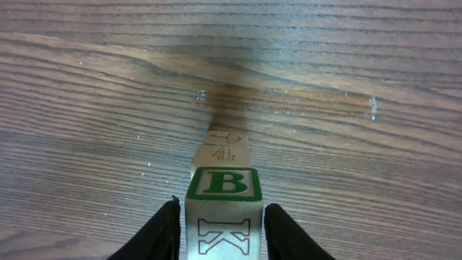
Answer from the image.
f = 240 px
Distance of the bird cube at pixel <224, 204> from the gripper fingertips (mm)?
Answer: ~8 mm
